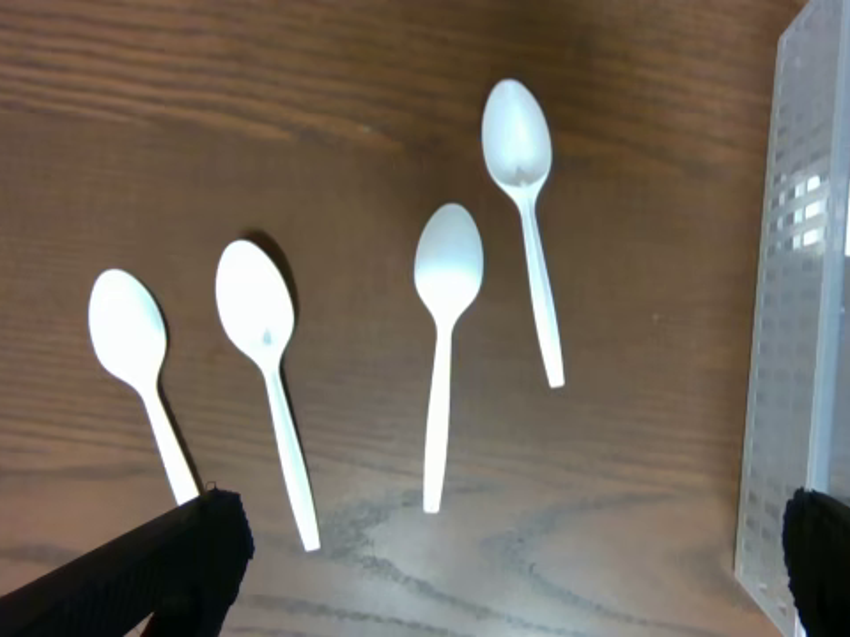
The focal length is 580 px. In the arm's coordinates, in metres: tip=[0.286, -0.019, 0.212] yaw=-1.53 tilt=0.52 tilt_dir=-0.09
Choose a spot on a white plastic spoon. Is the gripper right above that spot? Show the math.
White plastic spoon: at (447, 259)
Going straight down, the gripper lands at: (474, 405)
Error right in the picture: about -0.017 m
Error up in the picture: about 0.081 m
Picture right, in the arm's axes = (cos(yaw), sin(yaw)) = (cos(-1.53), sin(-1.53)) = (0.041, -0.999)
Picture up, in the arm's axes = (-sin(yaw), cos(yaw)) = (0.999, 0.041)
Move = error right * picture right + error up * picture up = -0.017 * (0.041, -0.999) + 0.081 * (0.999, 0.041) = (0.080, 0.020) m
Target = tip + move = (0.286, -0.019) + (0.080, 0.020) = (0.366, 0.001) m
Length of the move = sqrt(0.080^2 + 0.020^2) = 0.082 m
Lined up (within 0.02 m)? 0.082 >= 0.02, so no
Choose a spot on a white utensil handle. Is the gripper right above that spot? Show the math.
White utensil handle: at (298, 487)
Going straight down, the gripper lands at: (474, 405)
Error right in the picture: about -0.095 m
Error up in the picture: about -0.044 m
Picture right, in the arm's axes = (cos(yaw), sin(yaw)) = (cos(-1.53), sin(-1.53)) = (0.041, -0.999)
Picture up, in the arm's axes = (-sin(yaw), cos(yaw)) = (0.999, 0.041)
Move = error right * picture right + error up * picture up = -0.095 * (0.041, -0.999) + (-0.044) * (0.999, 0.041) = (-0.048, 0.093) m
Target = tip + move = (0.286, -0.019) + (-0.048, 0.093) = (0.238, 0.074) m
Length of the move = sqrt((-0.048)^2 + 0.093^2) = 0.105 m
Lined up (within 0.02 m)? 0.105 >= 0.02, so no
